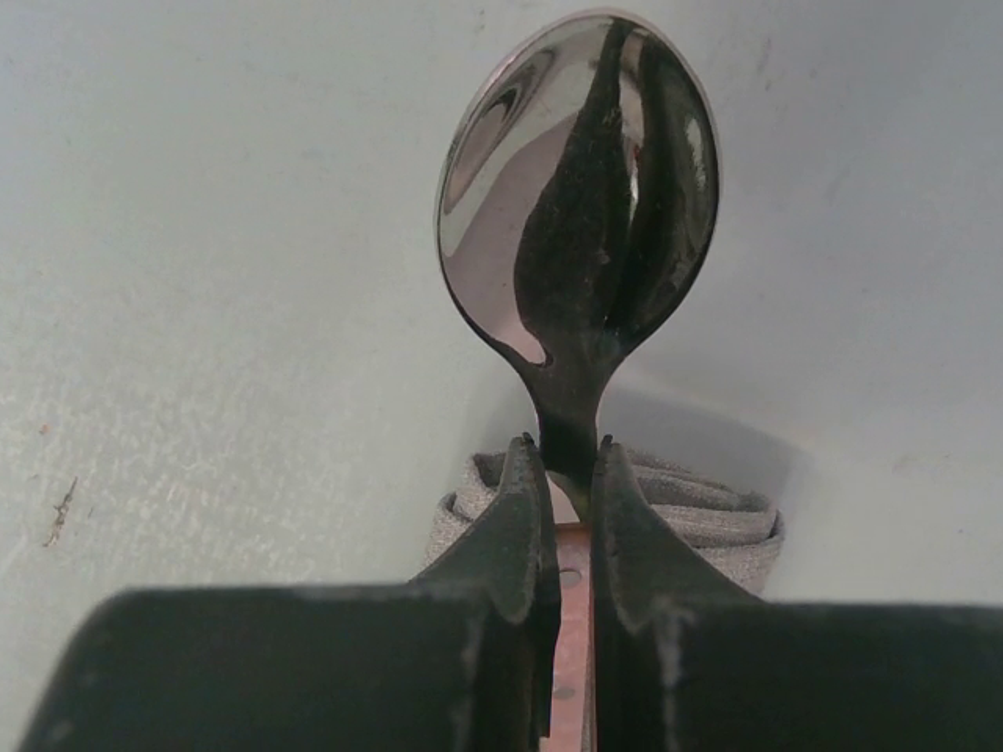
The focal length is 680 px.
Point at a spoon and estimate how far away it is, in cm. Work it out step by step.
Location: (579, 191)
Edge pixels: (439, 191), (679, 300)
Apparent span = sqrt((679 - 439)**2 + (300 - 191)**2) = 264 px
Physical span ~ 4.5 cm
Depth = focal length * physical span / apparent span = 680 * 4.5 / 264 = 11.6 cm
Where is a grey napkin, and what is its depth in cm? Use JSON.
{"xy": [726, 520], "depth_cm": 17.8}
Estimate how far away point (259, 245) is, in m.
0.170
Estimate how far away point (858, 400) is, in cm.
18.8
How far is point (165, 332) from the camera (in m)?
0.174
